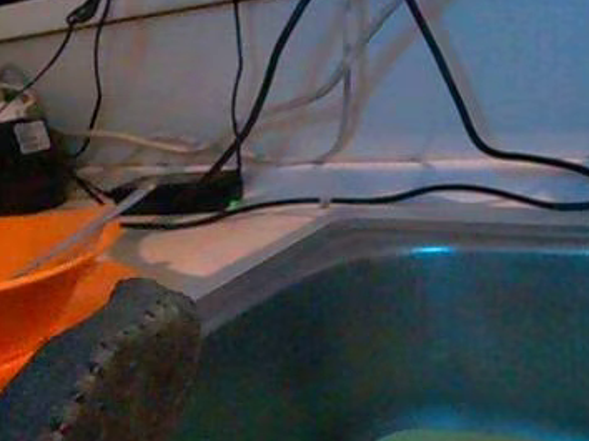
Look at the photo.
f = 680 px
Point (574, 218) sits 19.1 inches from the camera.
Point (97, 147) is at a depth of 32.9 inches.
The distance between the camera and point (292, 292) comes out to 18.8 inches.
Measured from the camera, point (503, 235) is 18.8 inches away.
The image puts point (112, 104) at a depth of 31.4 inches.
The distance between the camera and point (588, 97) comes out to 19.2 inches.
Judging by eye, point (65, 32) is 32.3 inches from the camera.
